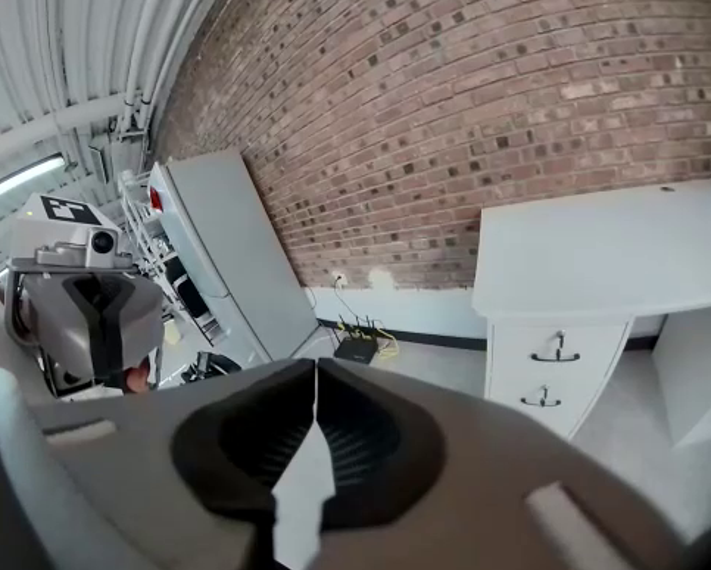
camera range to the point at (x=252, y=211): 1.313 m
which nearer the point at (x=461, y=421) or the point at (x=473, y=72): the point at (x=461, y=421)
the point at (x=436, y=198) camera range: 0.907 m
